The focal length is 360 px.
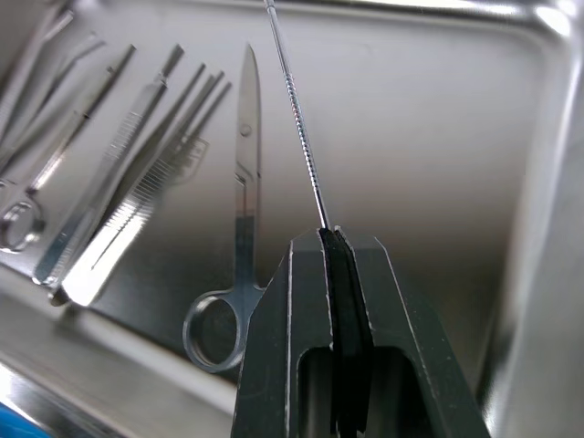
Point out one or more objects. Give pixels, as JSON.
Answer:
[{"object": "thin steel probe", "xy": [297, 119]}]

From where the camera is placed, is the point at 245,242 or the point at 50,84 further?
the point at 50,84

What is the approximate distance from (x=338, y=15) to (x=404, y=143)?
0.241 feet

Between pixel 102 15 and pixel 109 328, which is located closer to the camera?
pixel 109 328

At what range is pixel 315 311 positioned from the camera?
62 mm

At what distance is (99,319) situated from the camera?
0.13 meters

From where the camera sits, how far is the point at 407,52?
0.14m

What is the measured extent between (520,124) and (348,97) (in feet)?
0.20

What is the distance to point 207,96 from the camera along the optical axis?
162mm

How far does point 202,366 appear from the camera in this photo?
0.11m

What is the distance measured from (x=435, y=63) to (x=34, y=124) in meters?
0.20

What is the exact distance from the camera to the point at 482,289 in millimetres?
103

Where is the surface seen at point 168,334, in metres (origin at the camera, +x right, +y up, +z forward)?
(-0.042, -0.041, 0.120)

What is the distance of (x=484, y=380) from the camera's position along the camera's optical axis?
96 mm

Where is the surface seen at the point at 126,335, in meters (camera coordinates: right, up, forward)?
(-0.060, -0.043, 0.127)

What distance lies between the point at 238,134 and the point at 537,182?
0.11 m

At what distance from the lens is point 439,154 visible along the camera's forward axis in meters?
0.12
